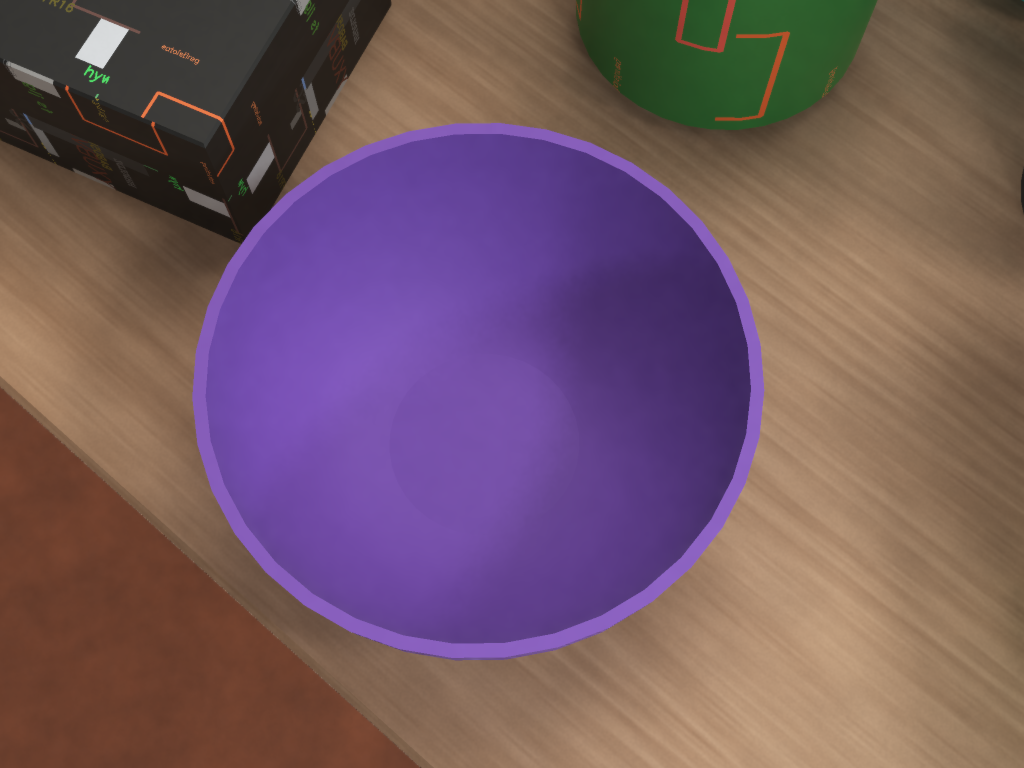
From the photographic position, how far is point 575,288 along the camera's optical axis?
1.159 ft

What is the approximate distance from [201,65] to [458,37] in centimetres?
9.6

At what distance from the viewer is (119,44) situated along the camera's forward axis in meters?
0.334

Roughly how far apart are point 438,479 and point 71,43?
5.71 inches

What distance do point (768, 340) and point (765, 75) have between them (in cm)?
7.2

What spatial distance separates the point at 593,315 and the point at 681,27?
0.256 feet

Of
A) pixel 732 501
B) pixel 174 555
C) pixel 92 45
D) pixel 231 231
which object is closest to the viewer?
pixel 732 501

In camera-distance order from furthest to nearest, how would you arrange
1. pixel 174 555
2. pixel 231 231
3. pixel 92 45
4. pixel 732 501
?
pixel 174 555 → pixel 231 231 → pixel 92 45 → pixel 732 501

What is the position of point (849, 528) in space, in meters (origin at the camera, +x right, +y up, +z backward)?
(0.089, -0.038, -0.347)

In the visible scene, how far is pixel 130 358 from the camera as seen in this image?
1.196 feet

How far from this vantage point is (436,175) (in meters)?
0.335

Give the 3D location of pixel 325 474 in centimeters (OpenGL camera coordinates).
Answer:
(-4.8, -2.3, -34.0)

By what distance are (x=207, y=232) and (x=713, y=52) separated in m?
0.150

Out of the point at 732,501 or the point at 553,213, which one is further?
the point at 553,213

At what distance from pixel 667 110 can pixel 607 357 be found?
0.078 meters

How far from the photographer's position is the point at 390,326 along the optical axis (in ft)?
1.169

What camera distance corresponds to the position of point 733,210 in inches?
14.93

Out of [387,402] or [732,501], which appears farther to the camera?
[387,402]

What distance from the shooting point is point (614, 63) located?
0.377m

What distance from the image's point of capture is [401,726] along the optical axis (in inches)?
12.99

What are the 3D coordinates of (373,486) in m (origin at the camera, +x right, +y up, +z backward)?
(-0.036, -0.027, -0.346)

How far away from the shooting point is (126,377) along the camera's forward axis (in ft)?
1.190
